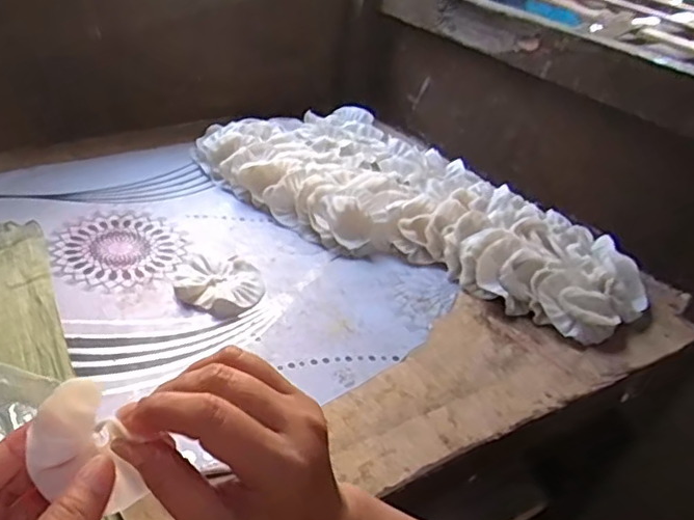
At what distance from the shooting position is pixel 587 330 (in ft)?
1.836

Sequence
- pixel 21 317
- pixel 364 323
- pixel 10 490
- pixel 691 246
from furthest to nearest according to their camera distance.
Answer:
pixel 691 246, pixel 364 323, pixel 21 317, pixel 10 490

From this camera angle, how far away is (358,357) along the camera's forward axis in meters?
0.496

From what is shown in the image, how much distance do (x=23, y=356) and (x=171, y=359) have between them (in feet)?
0.357

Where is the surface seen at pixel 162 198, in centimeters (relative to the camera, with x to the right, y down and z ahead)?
(-19.3, -6.4, 62.8)

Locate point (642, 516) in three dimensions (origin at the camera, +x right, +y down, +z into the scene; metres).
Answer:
(0.300, 0.273, 0.733)

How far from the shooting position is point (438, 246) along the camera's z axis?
61.4 centimetres

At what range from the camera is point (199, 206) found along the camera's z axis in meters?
0.633

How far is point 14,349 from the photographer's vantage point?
0.421 meters

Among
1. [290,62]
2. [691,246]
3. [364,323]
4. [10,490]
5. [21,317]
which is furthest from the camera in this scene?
[290,62]

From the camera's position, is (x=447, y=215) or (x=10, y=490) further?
(x=447, y=215)

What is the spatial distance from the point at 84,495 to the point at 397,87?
0.728m

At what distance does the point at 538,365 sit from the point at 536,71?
0.331 metres

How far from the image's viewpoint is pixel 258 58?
83.3 cm

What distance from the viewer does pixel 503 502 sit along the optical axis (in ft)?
2.552

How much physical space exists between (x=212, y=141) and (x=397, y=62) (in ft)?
0.924

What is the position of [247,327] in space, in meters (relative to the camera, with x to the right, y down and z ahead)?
(-0.082, 0.055, 0.498)

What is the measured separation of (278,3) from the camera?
2.638 feet

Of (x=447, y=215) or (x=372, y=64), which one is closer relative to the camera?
(x=447, y=215)

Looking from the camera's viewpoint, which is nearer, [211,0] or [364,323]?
[364,323]

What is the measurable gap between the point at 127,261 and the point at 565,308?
374 mm

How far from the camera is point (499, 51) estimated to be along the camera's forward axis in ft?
2.375

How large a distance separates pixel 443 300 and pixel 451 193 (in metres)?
0.135
